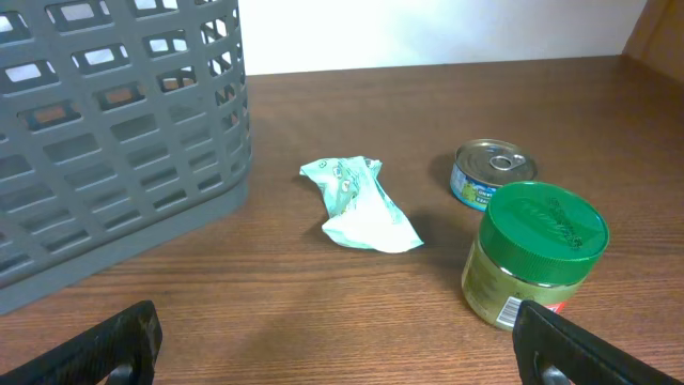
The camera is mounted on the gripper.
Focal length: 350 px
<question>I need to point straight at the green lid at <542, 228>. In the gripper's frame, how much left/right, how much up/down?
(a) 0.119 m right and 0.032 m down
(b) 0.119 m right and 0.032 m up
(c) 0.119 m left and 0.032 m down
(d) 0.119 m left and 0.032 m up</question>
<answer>(a) 0.119 m right and 0.032 m down</answer>
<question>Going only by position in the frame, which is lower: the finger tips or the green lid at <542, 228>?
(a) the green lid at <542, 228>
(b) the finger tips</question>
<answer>(b) the finger tips</answer>
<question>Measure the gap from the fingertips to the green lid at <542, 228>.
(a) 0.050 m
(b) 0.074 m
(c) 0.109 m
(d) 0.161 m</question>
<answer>(d) 0.161 m</answer>
